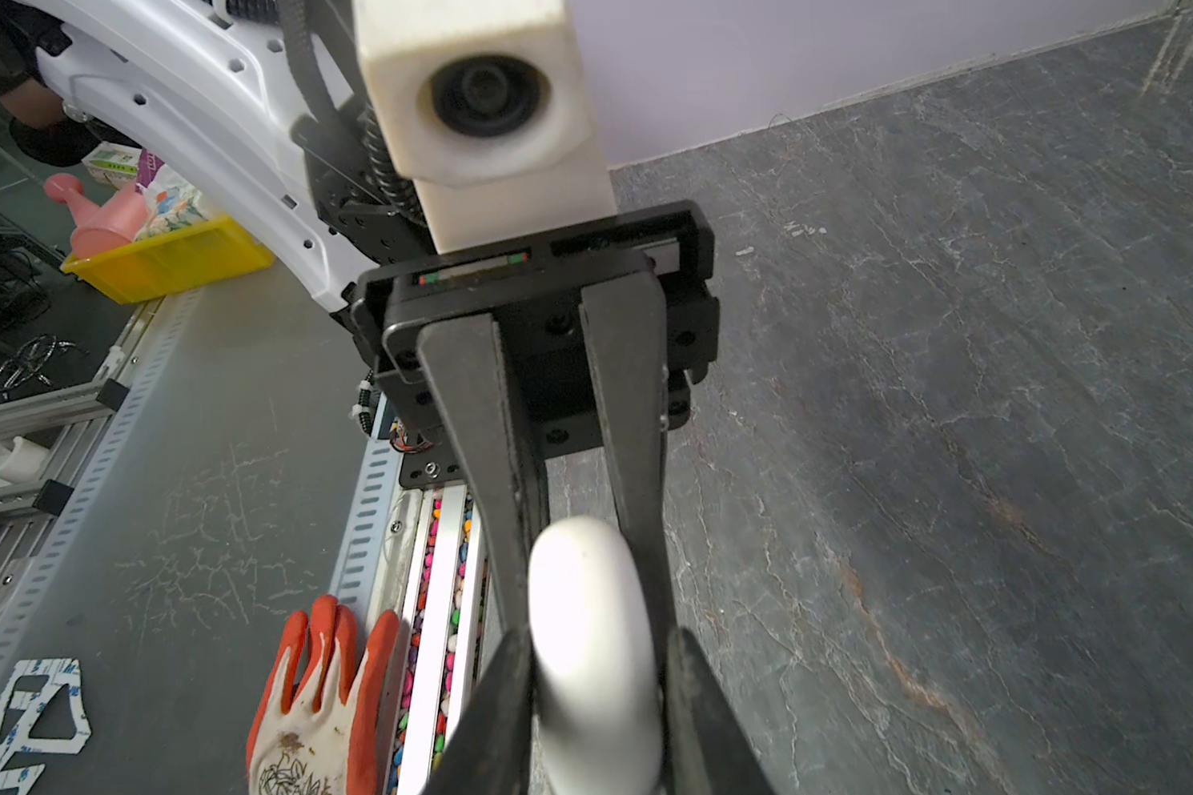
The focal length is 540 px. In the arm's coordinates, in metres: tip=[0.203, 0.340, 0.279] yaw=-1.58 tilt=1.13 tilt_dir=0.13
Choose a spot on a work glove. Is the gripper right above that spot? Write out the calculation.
Work glove: at (315, 763)
Going straight down, the gripper lands at: (587, 661)
Error right in the image ≈ -0.251 m
Error up in the image ≈ -0.004 m
Image right, in the arm's axes = (cos(yaw), sin(yaw)) = (cos(-1.58), sin(-1.58)) = (-0.009, -1.000)
Image up, in the arm's axes = (-sin(yaw), cos(yaw)) = (1.000, -0.009)
Move = error right × image right + error up × image up = -0.251 × (-0.009, -1.000) + (-0.004) × (1.000, -0.009) = (-0.002, 0.251) m
Target = tip + move = (0.203, 0.340) + (-0.002, 0.251) = (0.201, 0.591) m
Length of the move = √((-0.002)² + 0.251²) = 0.251 m
Lined up (within 0.02 m)? 0.251 ≥ 0.02, so no
